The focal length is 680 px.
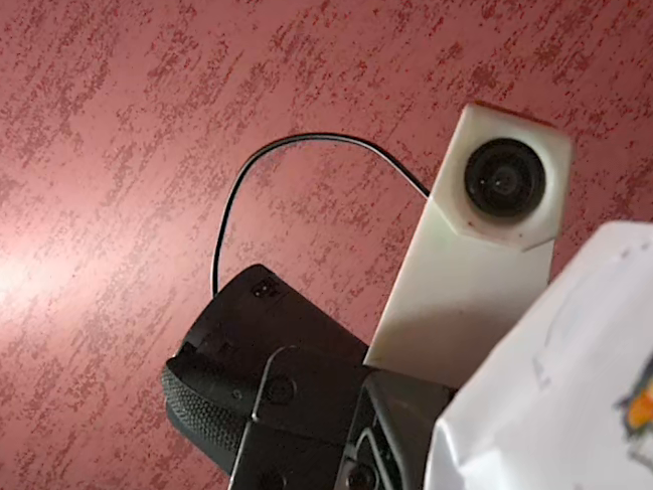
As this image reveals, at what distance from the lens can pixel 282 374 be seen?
0.621ft

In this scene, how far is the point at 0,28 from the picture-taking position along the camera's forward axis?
77.8cm

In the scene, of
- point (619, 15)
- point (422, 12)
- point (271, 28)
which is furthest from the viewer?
point (271, 28)

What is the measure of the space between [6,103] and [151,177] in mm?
164

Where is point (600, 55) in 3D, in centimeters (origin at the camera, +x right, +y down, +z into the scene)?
(25.5, -16.4, 59.4)

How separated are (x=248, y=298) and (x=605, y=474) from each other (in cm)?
21.5

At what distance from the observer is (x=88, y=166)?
76.9 centimetres

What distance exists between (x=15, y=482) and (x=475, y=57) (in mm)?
664

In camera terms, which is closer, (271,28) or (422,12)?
(422,12)

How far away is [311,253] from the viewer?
27.74 inches

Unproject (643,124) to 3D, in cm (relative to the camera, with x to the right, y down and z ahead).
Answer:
(29.6, -10.6, 58.8)

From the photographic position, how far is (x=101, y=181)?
76.6 centimetres

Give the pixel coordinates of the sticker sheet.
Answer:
[577, 430]

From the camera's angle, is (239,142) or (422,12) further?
(239,142)

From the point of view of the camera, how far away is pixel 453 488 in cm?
9.6

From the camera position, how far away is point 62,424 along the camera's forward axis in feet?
2.686

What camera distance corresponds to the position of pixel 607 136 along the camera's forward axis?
60.0cm

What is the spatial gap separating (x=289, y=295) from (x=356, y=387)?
10.0cm
